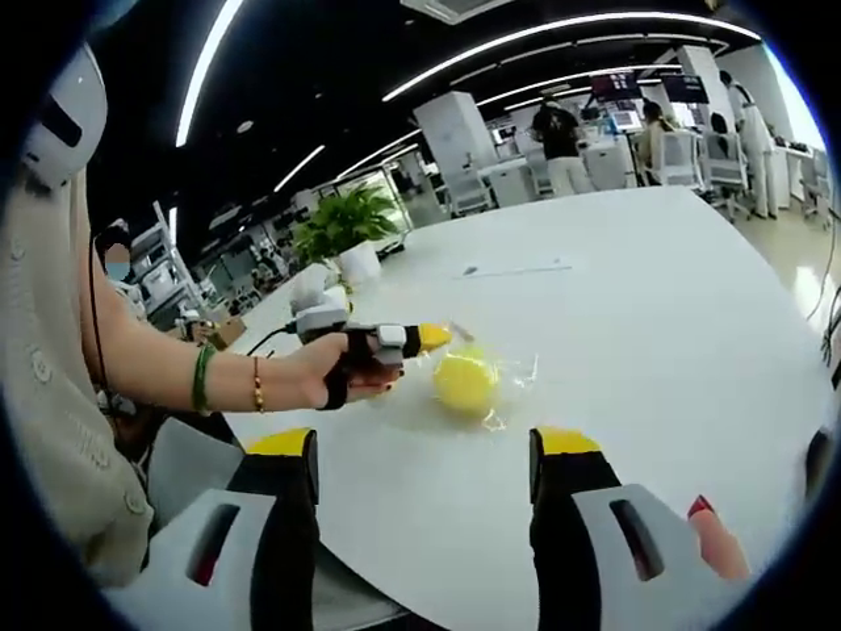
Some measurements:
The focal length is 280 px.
**Which is closer to the camera if you compare the round yellow silicone block and the potted plant? Tell me briefly.**
The nearer one is the round yellow silicone block.

**In the real world, how wide is the round yellow silicone block? Tell me briefly.**
It measures about 6.7 cm.

**Distance of the white table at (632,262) from the lens? Tell me briefly.**
Approximately 39.9 cm.

**Can you measure the white table to the round yellow silicone block at (465,377)? Tell me briefly.**
About 39.5 cm, straight-line.

